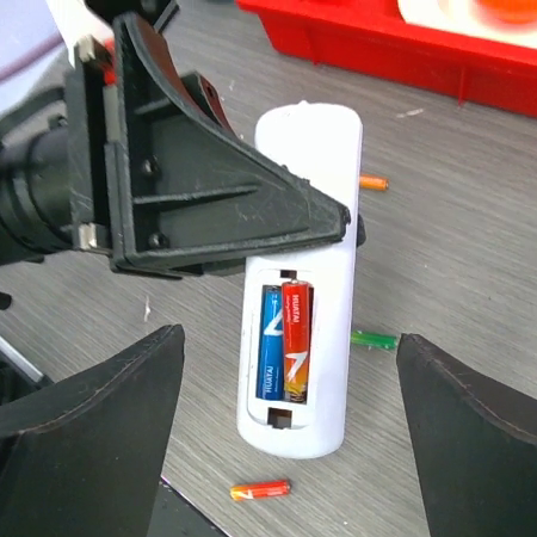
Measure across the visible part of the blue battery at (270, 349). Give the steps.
Real size ≈ 4.4 cm
Edges: (270, 285), (270, 399)
Size in the image = 399 − 285 = 114 px
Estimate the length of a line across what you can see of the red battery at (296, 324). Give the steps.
Real size ≈ 4.6 cm
Edges: (295, 280), (299, 401)
Size in the image = √((299 − 295)² + (401 − 280)²) = 121 px
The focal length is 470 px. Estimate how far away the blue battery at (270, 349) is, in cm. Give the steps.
Depth = focal length × real size ÷ size in the image = 470 × 4.4 ÷ 114 = 18.1 cm
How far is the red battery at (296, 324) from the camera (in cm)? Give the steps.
Depth = focal length × real size ÷ size in the image = 470 × 4.6 ÷ 121 = 17.9 cm
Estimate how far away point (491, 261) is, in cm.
35.4
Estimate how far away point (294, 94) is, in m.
0.45
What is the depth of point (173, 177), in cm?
18.6
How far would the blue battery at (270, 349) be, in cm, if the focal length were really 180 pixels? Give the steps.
Depth = focal length × real size ÷ size in the image = 180 × 4.4 ÷ 114 = 6.9 cm
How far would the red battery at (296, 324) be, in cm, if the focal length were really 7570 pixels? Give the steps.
Depth = focal length × real size ÷ size in the image = 7570 × 4.6 ÷ 121 = 287.8 cm
